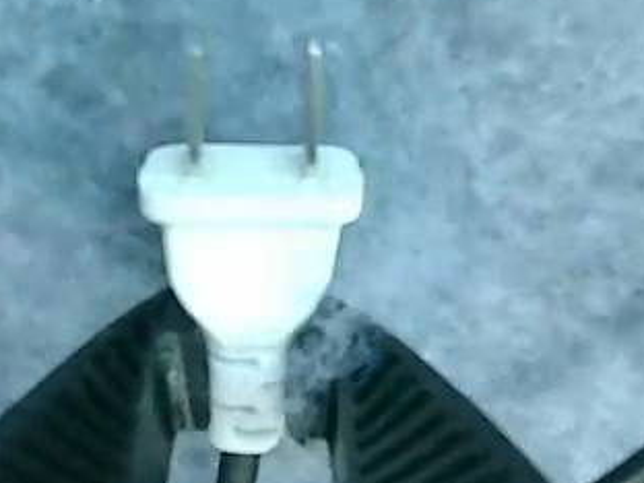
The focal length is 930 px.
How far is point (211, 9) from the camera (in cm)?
10.6
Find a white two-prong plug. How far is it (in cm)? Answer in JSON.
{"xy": [254, 213], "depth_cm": 9.9}
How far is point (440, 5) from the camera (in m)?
0.106
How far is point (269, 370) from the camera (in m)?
0.111
